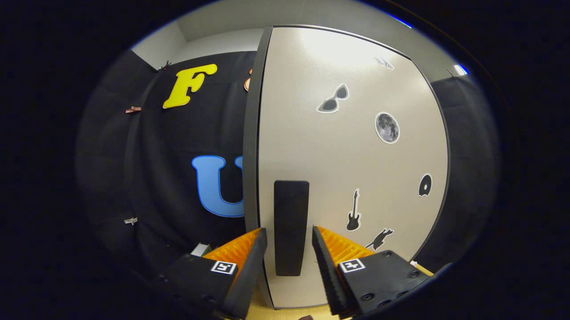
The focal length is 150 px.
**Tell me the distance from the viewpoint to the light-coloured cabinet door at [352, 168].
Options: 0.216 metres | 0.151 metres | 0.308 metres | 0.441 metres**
0.151 metres

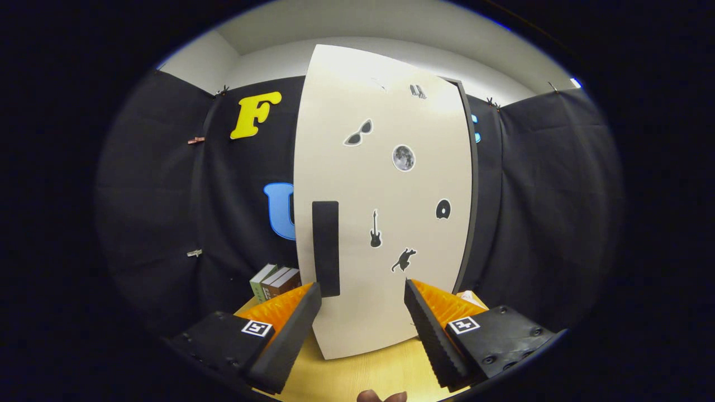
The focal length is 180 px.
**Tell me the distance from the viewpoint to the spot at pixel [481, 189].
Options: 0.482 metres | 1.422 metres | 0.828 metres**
0.828 metres

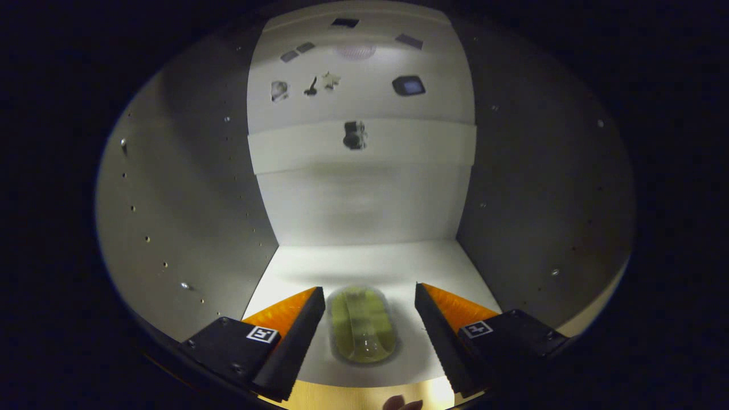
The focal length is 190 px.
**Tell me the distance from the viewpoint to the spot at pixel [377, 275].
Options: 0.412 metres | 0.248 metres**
0.248 metres

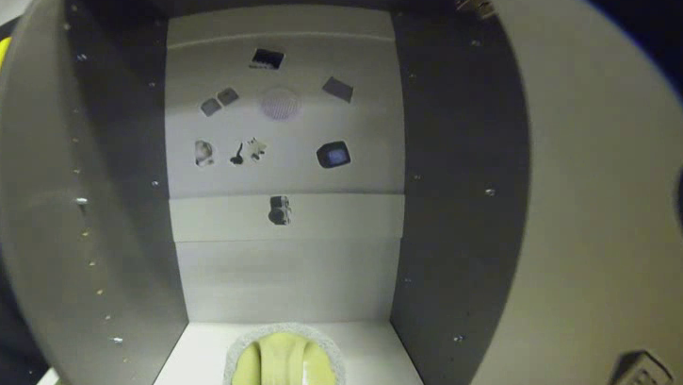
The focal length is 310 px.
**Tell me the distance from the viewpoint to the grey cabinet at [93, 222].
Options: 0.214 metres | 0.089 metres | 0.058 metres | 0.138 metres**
0.214 metres

